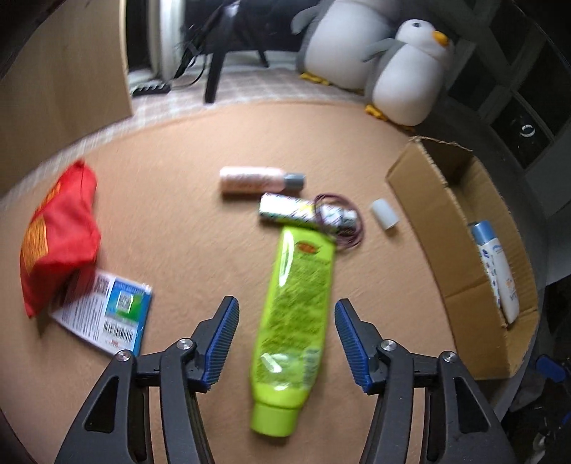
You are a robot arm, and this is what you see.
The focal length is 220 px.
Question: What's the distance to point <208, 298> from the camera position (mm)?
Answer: 141 mm.

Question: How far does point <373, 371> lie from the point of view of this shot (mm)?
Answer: 66 mm.

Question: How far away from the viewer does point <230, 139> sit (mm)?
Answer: 210 mm.

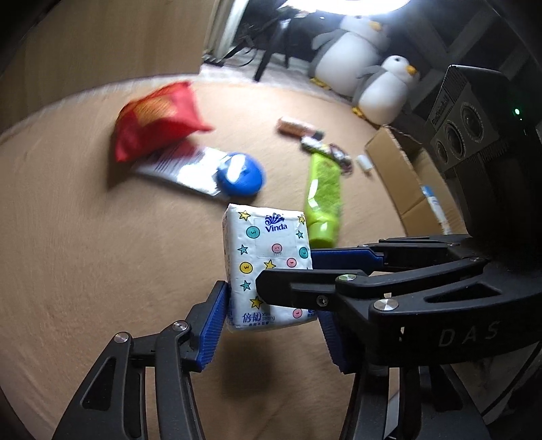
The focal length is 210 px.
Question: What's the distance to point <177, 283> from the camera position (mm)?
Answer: 149 mm.

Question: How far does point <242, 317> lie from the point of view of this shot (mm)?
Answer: 101 mm.

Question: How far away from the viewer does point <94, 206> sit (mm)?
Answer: 143 mm.

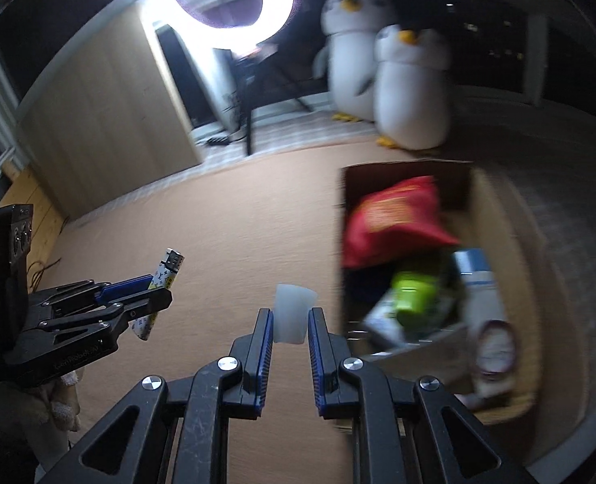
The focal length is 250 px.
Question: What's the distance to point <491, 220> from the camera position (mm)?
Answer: 209 mm.

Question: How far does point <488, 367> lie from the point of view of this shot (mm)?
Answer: 140 mm.

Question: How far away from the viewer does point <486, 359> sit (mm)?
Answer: 145 mm.

